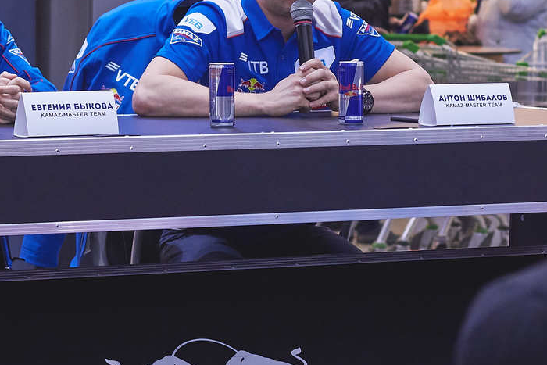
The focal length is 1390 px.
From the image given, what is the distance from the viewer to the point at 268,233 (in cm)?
365

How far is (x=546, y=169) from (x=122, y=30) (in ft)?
5.30

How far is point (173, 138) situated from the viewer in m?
2.78

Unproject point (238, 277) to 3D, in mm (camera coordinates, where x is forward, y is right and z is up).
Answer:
(3304, -82, -226)

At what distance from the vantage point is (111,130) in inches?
113

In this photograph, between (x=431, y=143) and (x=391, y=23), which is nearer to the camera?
(x=431, y=143)

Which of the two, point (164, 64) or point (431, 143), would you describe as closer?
point (431, 143)

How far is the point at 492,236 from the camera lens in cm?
652

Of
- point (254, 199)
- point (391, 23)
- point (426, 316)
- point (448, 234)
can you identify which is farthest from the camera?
point (391, 23)

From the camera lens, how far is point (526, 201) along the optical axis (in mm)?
3082

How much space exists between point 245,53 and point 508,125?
3.00ft

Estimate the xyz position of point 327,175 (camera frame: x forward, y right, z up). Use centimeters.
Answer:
(291, 11, 1)

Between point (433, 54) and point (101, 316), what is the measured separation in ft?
10.9

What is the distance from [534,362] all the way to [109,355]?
2017 millimetres

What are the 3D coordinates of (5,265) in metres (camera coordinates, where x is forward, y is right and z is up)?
(3.52, -0.68, -0.21)

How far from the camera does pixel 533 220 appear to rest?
12.9 ft

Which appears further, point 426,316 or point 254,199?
point 426,316

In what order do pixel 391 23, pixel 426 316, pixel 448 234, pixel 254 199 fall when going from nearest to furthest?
pixel 254 199
pixel 426 316
pixel 448 234
pixel 391 23

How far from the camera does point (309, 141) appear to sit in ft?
9.46

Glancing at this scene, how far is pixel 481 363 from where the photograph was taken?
44.8 inches

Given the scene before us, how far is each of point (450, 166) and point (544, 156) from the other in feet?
0.76

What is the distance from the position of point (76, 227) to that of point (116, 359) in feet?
1.51

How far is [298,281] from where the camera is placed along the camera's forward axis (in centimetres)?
335
